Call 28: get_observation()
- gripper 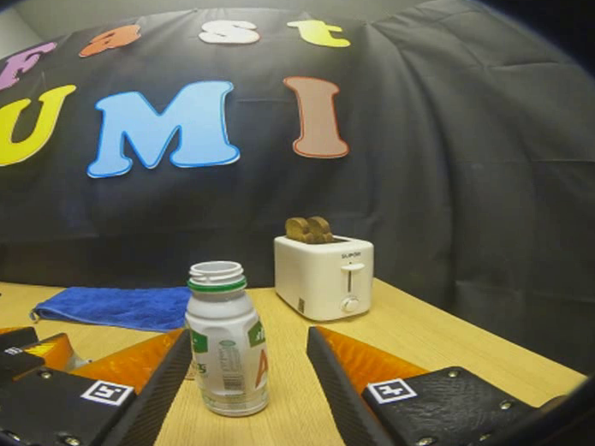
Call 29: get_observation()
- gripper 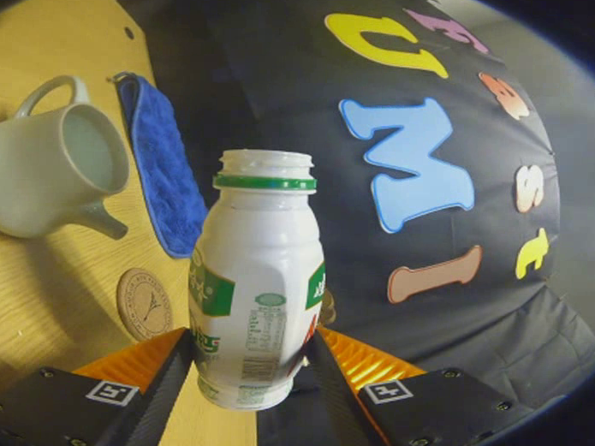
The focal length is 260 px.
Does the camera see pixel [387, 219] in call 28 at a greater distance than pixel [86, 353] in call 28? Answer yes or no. Yes
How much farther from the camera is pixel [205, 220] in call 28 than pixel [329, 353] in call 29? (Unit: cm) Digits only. 42.7
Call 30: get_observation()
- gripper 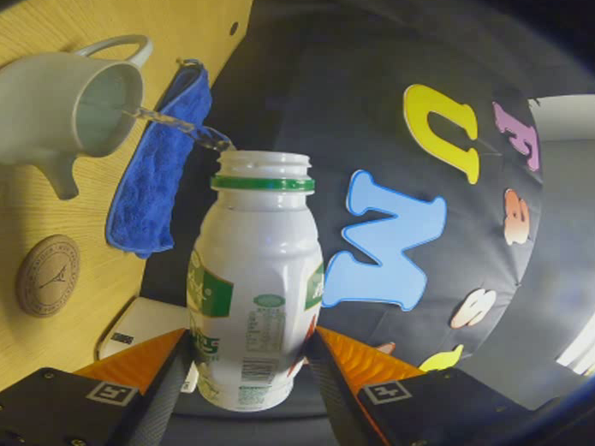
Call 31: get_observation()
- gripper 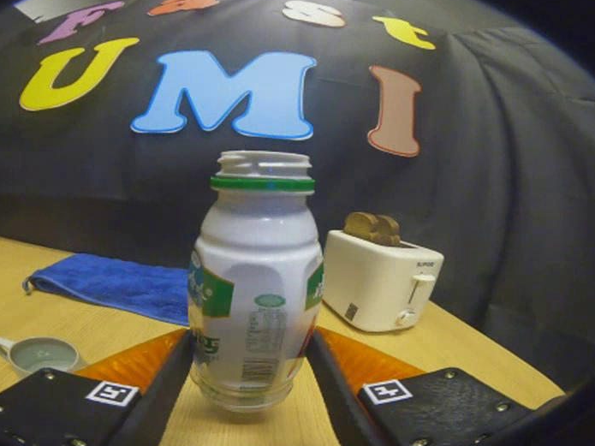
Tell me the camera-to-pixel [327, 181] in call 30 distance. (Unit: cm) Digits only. 52.6
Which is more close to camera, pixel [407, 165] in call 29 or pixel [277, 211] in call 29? pixel [277, 211] in call 29
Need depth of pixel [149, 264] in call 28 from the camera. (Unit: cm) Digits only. 50.2
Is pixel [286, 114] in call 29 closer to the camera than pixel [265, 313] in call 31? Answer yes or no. No
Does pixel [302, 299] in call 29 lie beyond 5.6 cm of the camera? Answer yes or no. Yes
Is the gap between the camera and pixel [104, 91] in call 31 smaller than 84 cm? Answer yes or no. Yes
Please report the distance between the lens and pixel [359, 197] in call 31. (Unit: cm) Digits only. 54.5
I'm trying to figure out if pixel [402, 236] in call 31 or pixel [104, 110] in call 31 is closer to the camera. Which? pixel [104, 110] in call 31
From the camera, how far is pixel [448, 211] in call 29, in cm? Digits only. 56.7
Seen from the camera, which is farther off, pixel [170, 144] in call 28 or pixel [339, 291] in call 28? pixel [170, 144] in call 28
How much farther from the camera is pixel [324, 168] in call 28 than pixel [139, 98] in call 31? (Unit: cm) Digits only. 20.7
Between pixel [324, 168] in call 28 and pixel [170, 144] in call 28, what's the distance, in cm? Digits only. 35.2
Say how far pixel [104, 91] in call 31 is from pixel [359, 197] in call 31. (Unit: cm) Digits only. 61.5
